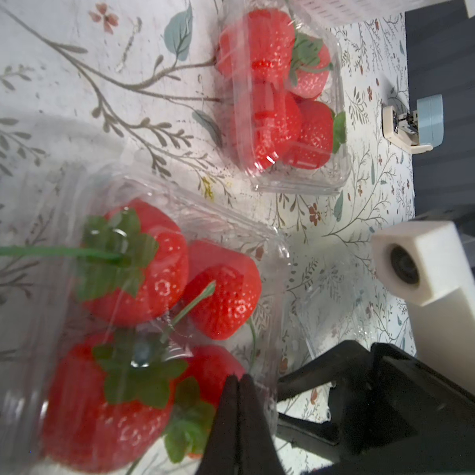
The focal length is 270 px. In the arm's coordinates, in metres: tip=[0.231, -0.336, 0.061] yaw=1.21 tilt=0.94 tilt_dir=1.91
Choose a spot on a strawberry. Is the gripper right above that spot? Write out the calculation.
Strawberry: at (265, 27)
Spot straight below the gripper: (167, 357)
Offset right in the picture: about 0.025 m
Offset up in the picture: about 0.147 m
Picture right, in the arm's axes = (cos(yaw), sin(yaw)) = (cos(1.21), sin(1.21)) = (0.353, 0.936)
Picture up, in the arm's axes = (-sin(yaw), cos(yaw)) = (-0.936, 0.353)
Move = offset right * picture right + offset up * picture up = 0.025 * (0.353, 0.936) + 0.147 * (-0.936, 0.353) = (-0.129, 0.075) m
New position = tip + move = (0.231, -0.336) + (-0.129, 0.075) = (0.102, -0.261) m
Distance to move = sqrt((-0.129)^2 + 0.075^2) = 0.149 m
Lined up (within 0.02 m)? 0.149 >= 0.02, so no
